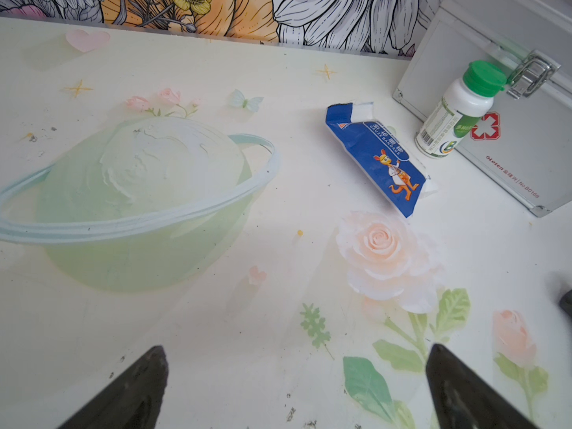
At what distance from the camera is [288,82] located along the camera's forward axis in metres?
0.401

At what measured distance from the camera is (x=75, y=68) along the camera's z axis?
358mm

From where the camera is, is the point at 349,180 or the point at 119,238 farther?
the point at 349,180

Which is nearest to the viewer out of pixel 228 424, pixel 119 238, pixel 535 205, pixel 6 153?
pixel 228 424

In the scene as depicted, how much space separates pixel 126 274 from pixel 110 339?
0.163 feet

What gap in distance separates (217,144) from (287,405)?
262 mm

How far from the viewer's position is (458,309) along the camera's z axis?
0.260m

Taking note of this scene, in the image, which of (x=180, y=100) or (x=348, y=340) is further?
(x=180, y=100)

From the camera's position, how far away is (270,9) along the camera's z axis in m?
0.409

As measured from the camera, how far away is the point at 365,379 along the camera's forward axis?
0.727 feet

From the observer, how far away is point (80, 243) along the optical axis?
0.826ft

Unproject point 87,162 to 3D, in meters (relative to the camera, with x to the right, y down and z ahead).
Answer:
(-0.208, -0.051, 0.293)

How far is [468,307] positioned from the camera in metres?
0.262

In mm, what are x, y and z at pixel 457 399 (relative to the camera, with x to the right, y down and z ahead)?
(52, 52, 77)

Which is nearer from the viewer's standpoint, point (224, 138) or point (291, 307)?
point (291, 307)

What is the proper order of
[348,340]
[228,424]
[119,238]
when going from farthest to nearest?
[119,238] > [348,340] > [228,424]

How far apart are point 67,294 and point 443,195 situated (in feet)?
1.330

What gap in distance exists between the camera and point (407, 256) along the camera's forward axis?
0.282 meters

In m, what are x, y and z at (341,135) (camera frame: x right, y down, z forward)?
(0.065, -0.087, 0.307)

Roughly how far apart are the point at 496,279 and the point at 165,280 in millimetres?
342

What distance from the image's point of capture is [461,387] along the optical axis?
0.244ft

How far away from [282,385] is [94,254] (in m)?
0.196

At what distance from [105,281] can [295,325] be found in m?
0.168
